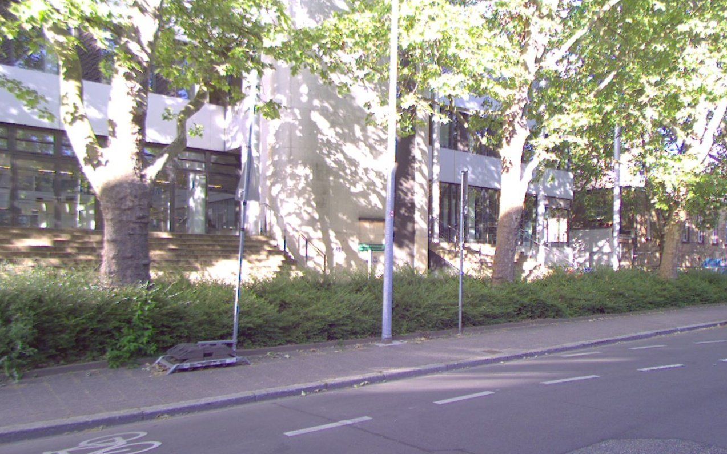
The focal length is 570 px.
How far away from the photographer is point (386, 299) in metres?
10.2

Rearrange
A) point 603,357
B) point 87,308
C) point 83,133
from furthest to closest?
point 603,357 > point 83,133 > point 87,308

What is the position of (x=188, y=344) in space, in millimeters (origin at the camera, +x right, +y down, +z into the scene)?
(-2381, 1544, 7815)

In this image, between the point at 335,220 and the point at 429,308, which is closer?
the point at 429,308

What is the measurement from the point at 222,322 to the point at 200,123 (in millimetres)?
3143

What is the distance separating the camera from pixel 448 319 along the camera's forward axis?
11417mm

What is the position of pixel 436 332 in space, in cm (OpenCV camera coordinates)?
(145, 202, 1110)

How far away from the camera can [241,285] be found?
978cm

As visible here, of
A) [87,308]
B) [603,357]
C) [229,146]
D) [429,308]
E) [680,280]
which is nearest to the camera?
[87,308]

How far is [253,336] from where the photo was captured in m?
9.02

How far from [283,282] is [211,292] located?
78.5 inches

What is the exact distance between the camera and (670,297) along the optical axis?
676 inches

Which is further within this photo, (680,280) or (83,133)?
(680,280)

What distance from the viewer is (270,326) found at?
360 inches

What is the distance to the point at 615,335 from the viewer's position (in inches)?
452

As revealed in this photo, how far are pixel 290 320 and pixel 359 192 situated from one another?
1102 centimetres

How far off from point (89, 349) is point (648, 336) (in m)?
10.9

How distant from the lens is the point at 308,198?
1904cm

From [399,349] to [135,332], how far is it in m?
4.08

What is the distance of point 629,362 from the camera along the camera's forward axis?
28.2 feet

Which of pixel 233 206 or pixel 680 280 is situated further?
pixel 233 206

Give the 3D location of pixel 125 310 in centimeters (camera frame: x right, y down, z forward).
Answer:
(-319, 109, 777)

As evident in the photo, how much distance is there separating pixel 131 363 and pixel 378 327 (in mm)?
4341
